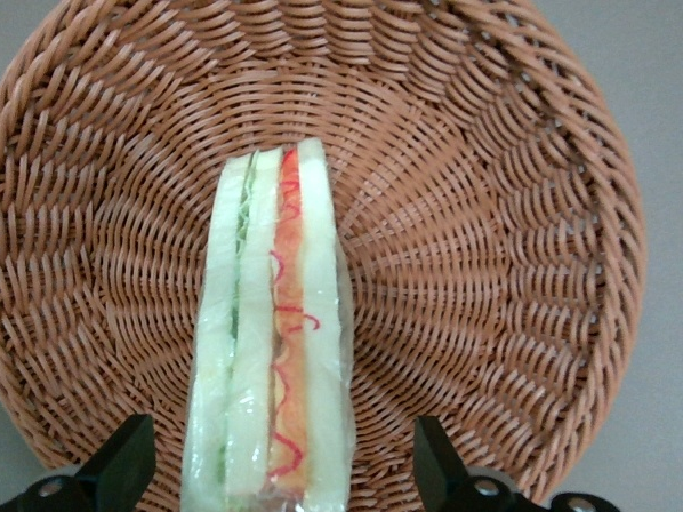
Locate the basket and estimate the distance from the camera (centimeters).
489,229, 21.3 cm
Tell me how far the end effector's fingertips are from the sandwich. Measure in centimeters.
Approx. 3.9 cm
